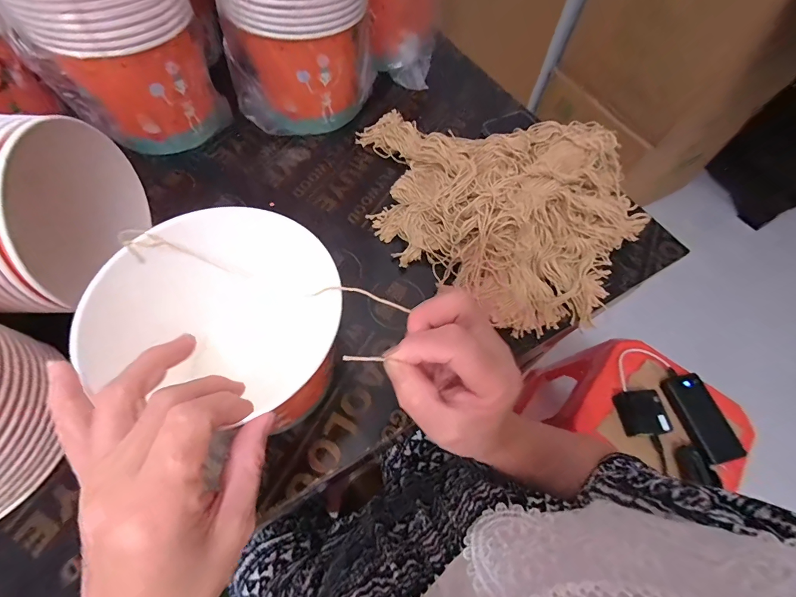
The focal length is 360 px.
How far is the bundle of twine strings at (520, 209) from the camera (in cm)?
42.5
